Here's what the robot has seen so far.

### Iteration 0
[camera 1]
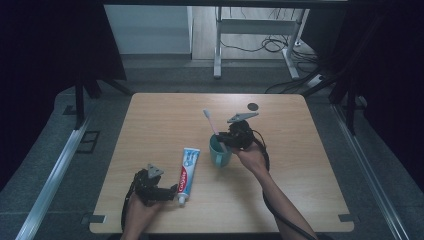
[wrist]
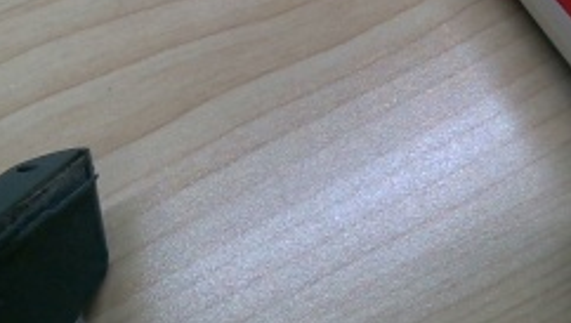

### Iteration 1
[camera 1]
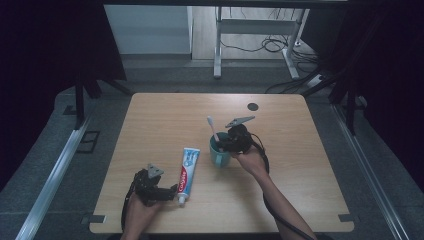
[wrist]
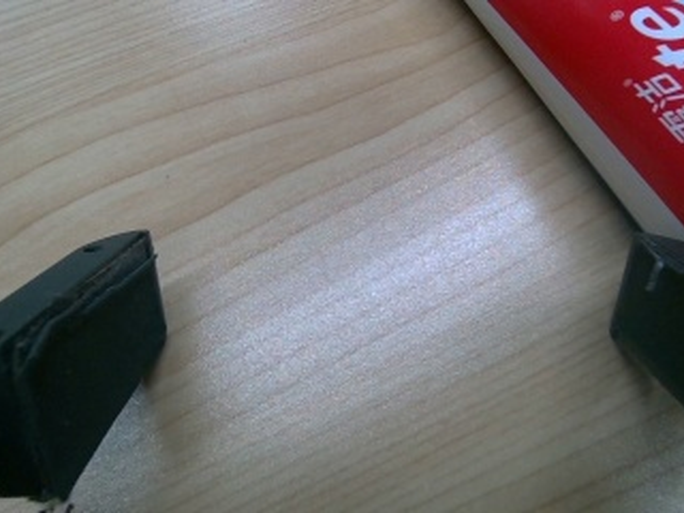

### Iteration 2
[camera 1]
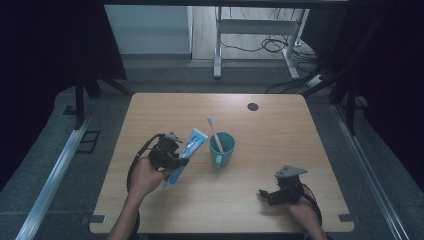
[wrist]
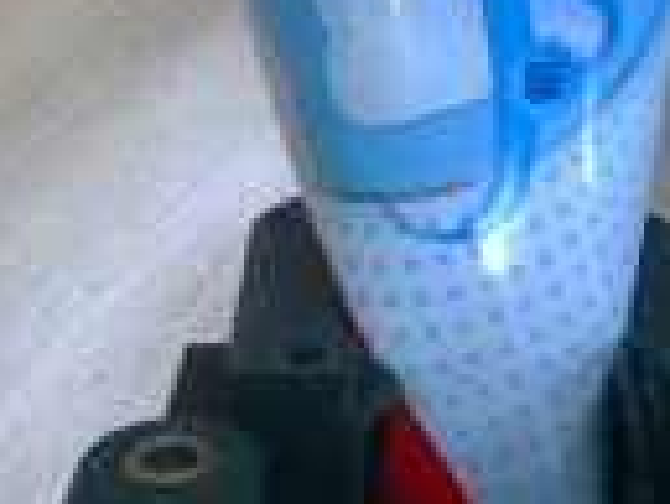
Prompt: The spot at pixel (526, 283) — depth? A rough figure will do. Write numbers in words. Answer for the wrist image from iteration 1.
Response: four inches

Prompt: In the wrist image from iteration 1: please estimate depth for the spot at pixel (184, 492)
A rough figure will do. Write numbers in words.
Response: three inches

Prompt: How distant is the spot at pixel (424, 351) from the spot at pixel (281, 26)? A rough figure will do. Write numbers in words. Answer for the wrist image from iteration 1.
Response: four inches

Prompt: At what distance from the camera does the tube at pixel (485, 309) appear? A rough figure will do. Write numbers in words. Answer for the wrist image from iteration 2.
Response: three inches

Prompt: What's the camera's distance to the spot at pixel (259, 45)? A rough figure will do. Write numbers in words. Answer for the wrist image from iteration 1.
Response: five inches

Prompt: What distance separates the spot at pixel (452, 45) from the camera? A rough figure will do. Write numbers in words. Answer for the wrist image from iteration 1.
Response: five inches

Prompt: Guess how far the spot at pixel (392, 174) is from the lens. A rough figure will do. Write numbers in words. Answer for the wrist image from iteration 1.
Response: four inches

